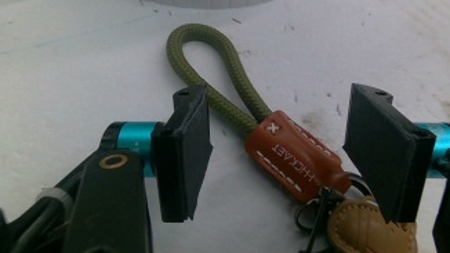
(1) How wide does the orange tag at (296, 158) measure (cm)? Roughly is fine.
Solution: Width-wise, the orange tag at (296, 158) comes in at 2 cm.
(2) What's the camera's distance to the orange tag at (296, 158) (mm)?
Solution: The orange tag at (296, 158) has a depth from the camera of 110 mm.
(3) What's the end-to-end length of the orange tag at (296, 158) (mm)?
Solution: Taking its longest dimension, the orange tag at (296, 158) measures about 33 mm.
